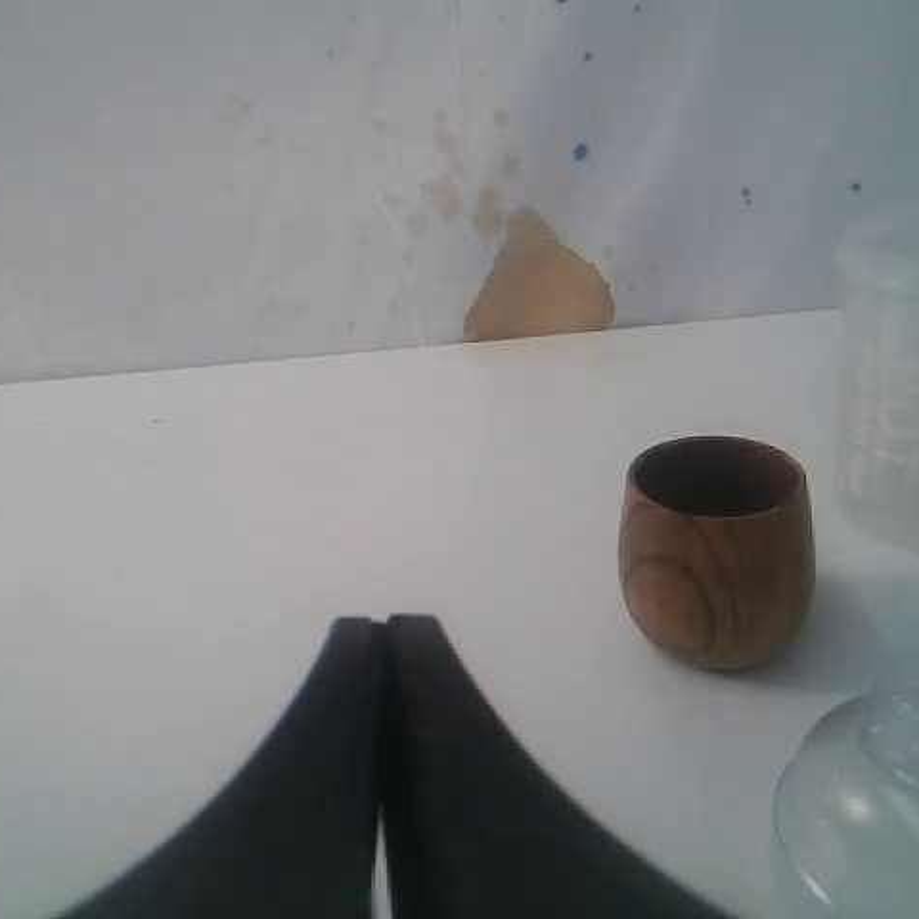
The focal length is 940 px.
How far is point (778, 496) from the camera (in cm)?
36.9
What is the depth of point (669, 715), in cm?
35.7
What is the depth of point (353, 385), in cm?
67.8
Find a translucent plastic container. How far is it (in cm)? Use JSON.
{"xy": [910, 489], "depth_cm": 41.9}
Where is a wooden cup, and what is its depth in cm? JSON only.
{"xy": [718, 531], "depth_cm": 34.4}
